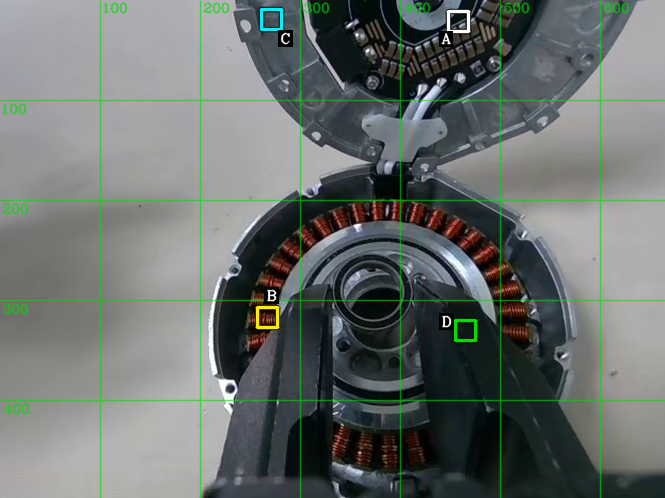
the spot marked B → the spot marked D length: 63 millimeters
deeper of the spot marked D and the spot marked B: the spot marked B
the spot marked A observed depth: 105 millimeters
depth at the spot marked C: 107 millimeters
